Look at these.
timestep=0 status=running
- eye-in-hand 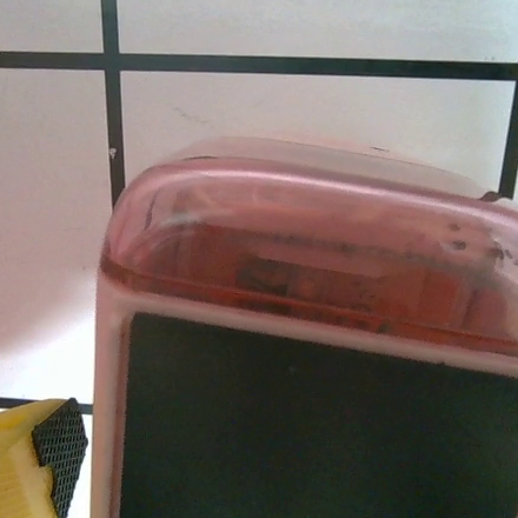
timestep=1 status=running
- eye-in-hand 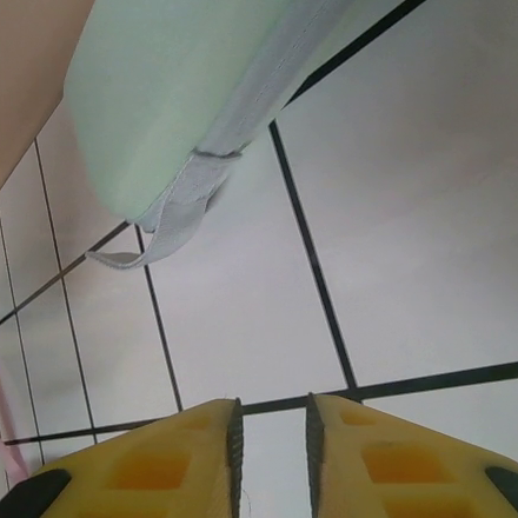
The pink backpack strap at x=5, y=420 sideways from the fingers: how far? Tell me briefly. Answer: Approximately 0.231 m to the left.
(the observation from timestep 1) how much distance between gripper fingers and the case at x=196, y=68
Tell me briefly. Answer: 0.091 m, roughly.
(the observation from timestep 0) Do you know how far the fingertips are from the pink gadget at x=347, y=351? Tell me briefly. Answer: Roughly 0.046 m.
